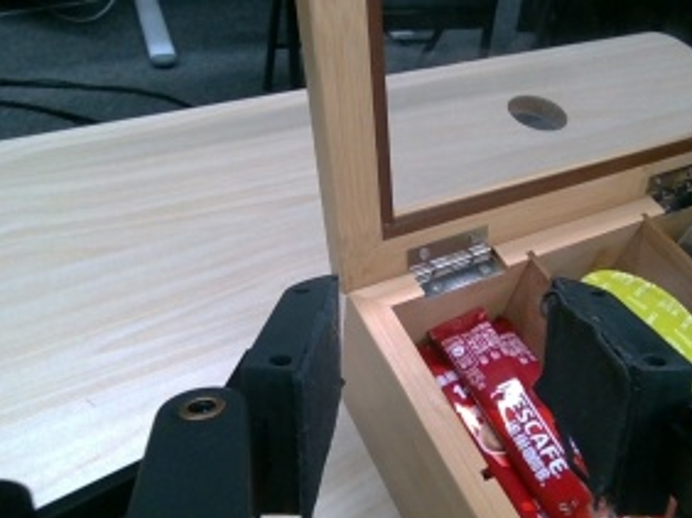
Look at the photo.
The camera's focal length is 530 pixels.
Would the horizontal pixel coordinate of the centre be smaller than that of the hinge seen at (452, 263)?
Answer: Yes.
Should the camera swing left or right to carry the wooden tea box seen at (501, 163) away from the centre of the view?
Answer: Left.
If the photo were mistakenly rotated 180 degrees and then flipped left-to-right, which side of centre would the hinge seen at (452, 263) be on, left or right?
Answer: Right.
